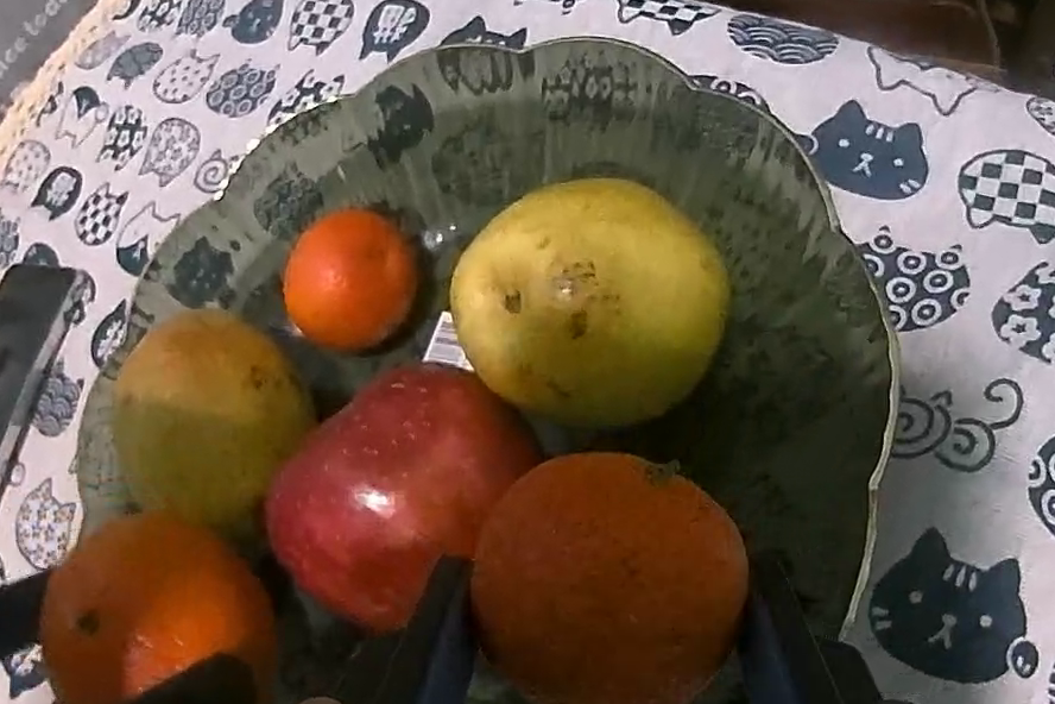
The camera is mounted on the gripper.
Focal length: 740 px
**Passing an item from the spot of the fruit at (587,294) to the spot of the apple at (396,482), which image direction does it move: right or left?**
left

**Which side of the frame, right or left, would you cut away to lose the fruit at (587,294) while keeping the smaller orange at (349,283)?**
right

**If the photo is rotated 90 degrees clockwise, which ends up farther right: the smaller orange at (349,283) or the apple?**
the smaller orange

